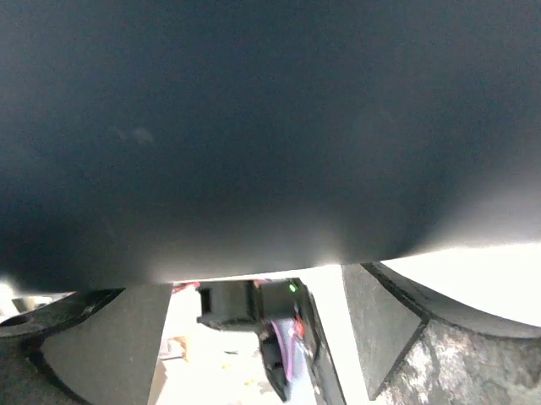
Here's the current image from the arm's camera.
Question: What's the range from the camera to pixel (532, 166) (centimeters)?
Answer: Depth: 6.3 centimeters.

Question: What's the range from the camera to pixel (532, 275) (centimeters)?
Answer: Depth: 15.1 centimeters.

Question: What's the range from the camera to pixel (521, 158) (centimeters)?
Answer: Depth: 6.1 centimeters.

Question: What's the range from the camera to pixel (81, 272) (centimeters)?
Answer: Depth: 8.0 centimeters.

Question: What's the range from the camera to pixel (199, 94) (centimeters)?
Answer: Depth: 5.0 centimeters.

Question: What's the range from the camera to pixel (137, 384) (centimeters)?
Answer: Depth: 10.2 centimeters.

